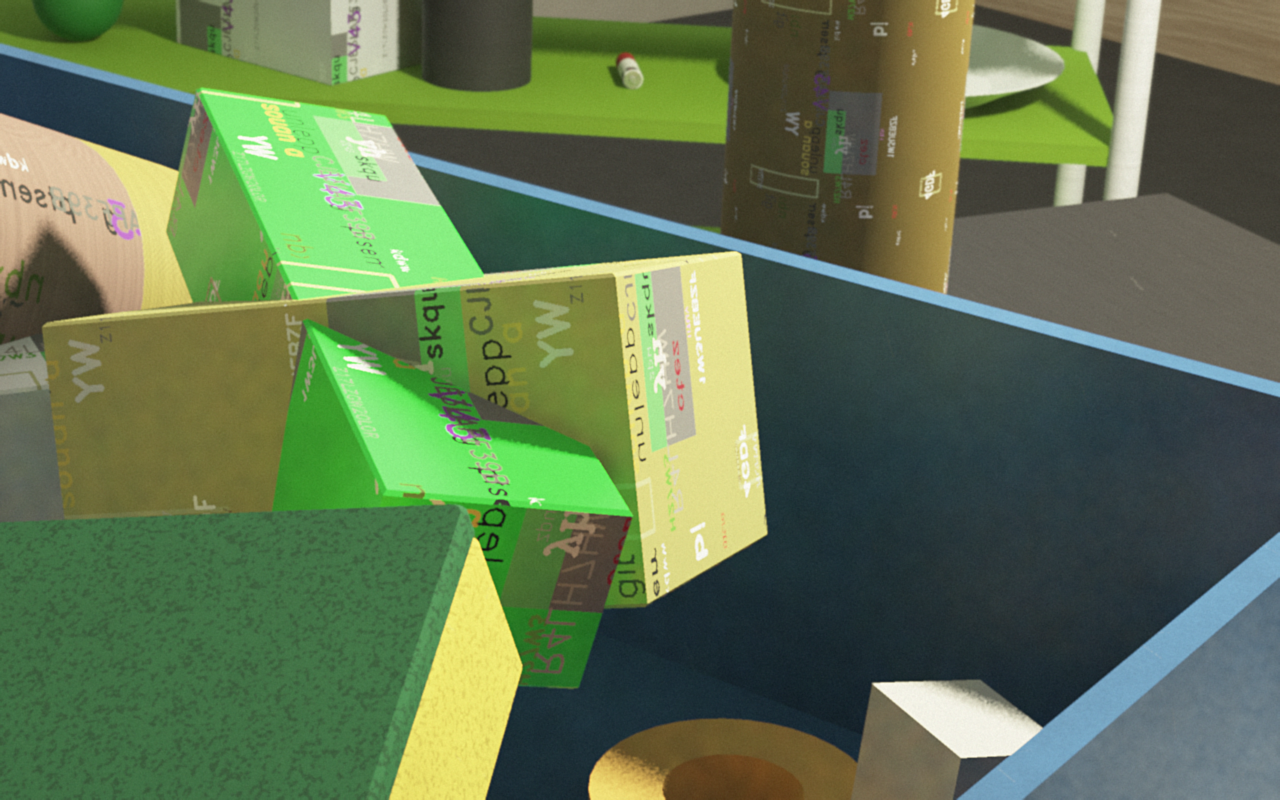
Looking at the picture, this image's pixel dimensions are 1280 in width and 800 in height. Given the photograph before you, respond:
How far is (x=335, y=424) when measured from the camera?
45.3 cm

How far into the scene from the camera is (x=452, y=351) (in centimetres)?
47.0

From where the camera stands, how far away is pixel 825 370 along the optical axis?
0.576m

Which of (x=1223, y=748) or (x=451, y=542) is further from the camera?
(x=1223, y=748)

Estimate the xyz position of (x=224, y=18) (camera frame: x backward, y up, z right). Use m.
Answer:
(-1.751, 0.278, -0.302)

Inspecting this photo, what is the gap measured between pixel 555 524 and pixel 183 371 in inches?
3.84

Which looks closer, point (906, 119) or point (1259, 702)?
point (1259, 702)

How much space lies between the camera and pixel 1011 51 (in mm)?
1804

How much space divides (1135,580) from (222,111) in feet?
0.786

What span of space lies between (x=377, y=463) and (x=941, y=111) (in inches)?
14.33

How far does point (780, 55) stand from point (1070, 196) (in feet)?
4.032

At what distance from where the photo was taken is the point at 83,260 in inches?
23.38

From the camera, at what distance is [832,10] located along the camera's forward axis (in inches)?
28.70

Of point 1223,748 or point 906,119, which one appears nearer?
point 1223,748

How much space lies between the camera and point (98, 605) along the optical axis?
385 millimetres

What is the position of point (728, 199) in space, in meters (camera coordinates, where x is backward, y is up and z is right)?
(-0.779, 0.065, 0.029)

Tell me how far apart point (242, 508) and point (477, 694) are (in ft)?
0.398

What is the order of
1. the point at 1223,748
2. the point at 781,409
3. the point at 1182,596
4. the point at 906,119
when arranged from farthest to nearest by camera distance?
the point at 906,119 > the point at 781,409 > the point at 1182,596 > the point at 1223,748

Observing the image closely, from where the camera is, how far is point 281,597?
377mm

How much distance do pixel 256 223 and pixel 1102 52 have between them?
3.684 metres

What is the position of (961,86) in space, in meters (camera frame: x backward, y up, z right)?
(-0.760, 0.099, 0.102)

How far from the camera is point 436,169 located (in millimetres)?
634

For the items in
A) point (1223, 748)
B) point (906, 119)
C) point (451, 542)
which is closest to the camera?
point (451, 542)
